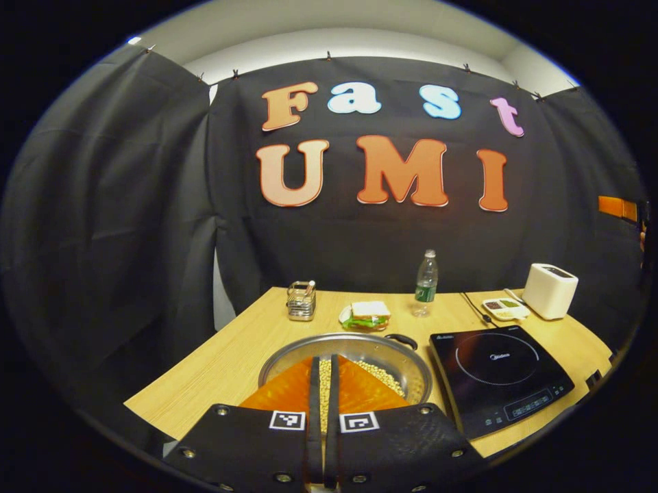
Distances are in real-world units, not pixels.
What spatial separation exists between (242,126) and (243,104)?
15.3cm

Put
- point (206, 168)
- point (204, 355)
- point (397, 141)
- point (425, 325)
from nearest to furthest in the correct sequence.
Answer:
point (204, 355) < point (425, 325) < point (397, 141) < point (206, 168)

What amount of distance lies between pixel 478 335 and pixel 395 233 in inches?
20.06

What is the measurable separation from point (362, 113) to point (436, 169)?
0.37m

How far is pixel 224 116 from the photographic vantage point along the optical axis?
79.2 cm

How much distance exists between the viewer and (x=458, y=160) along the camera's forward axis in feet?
2.13

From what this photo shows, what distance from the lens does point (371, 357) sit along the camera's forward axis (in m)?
0.37

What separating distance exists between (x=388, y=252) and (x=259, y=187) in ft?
2.02

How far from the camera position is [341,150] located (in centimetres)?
74.7

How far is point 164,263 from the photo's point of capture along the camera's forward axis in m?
0.64

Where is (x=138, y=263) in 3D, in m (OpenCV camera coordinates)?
(-0.656, 0.064, 0.528)

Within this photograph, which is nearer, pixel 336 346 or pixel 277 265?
pixel 336 346

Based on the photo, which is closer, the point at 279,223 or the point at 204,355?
the point at 204,355

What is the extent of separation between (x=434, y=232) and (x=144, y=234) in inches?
41.64

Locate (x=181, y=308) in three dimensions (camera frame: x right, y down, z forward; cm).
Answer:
(-59.6, 28.5, 69.5)

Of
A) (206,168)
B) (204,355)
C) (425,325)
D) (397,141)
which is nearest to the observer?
(204,355)

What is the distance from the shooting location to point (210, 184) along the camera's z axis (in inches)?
33.17

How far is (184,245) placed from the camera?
2.401ft

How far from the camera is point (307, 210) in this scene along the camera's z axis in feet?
2.77

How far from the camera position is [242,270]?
3.118 feet

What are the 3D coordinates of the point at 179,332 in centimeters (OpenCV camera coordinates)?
(-60.8, 40.1, 66.7)

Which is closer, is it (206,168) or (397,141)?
(397,141)

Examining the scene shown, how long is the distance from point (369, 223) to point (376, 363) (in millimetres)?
570
